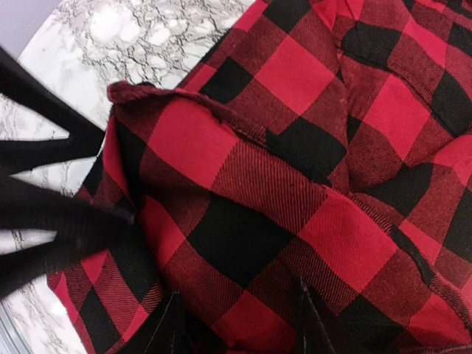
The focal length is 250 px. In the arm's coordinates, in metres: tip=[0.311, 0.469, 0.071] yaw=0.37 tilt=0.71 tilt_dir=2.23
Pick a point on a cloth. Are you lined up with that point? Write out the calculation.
Cloth: at (233, 164)
Where the gripper would land if it went straight down: (241, 293)
Error right in the picture: about 0.003 m
Error up in the picture: about 0.055 m
Picture right, in the arm's axes = (cos(yaw), sin(yaw)) = (cos(0.37), sin(0.37)) = (0.932, 0.362)
Picture up, in the arm's axes = (-sin(yaw), cos(yaw)) = (-0.362, 0.932)
Move = error right * picture right + error up * picture up = 0.003 * (0.932, 0.362) + 0.055 * (-0.362, 0.932) = (-0.017, 0.052) m
New position = tip + move = (0.311, 0.469) + (-0.017, 0.052) = (0.294, 0.521) m
Length of the move = sqrt((-0.017)^2 + 0.052^2) = 0.055 m
Lined up (within 0.02 m)? 0.055 >= 0.02, so no
